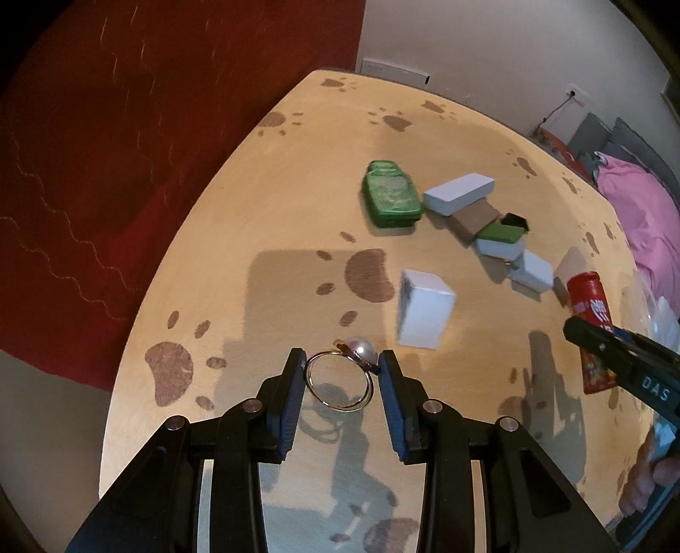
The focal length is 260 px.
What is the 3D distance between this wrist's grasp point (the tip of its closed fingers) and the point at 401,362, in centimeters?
5.3

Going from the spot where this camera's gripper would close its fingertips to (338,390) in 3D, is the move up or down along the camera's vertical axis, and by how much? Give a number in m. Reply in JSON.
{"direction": "down", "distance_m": 0.027}

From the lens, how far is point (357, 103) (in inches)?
11.68

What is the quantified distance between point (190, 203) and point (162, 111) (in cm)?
9.3

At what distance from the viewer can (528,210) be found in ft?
0.831

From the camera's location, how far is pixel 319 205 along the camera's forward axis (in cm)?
20.8

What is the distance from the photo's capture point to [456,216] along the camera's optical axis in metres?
0.207

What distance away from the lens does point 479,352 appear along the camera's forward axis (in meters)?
0.173

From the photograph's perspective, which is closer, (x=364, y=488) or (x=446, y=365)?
(x=364, y=488)

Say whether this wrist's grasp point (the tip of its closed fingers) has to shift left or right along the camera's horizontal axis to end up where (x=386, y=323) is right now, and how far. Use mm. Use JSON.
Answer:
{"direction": "right", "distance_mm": 31}

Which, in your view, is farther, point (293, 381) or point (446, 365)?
point (446, 365)

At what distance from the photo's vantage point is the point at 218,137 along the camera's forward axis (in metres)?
0.209

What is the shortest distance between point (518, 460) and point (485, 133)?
44.1 cm

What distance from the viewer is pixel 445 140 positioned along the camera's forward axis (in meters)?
0.282

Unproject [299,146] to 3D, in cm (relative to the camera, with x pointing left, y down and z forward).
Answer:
(4.2, -14.6, 23.9)

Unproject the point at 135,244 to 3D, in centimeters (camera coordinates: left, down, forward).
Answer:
(15.1, -3.3, 14.8)

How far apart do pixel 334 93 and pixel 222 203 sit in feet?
0.836

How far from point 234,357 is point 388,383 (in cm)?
10.3

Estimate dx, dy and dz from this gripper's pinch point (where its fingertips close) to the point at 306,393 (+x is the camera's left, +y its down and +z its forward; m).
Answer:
(0.020, 0.028, 0.018)

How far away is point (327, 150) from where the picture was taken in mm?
240

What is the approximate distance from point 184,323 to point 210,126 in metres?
0.181

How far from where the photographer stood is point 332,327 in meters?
0.168

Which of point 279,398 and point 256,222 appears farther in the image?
point 256,222

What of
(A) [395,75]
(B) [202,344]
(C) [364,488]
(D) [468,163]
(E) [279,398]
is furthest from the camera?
(A) [395,75]

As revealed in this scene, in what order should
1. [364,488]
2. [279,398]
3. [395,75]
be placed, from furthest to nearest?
1. [395,75]
2. [364,488]
3. [279,398]

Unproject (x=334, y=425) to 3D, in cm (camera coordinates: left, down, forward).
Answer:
(0.4, 8.1, 14.2)

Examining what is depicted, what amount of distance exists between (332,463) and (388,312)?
10.6cm
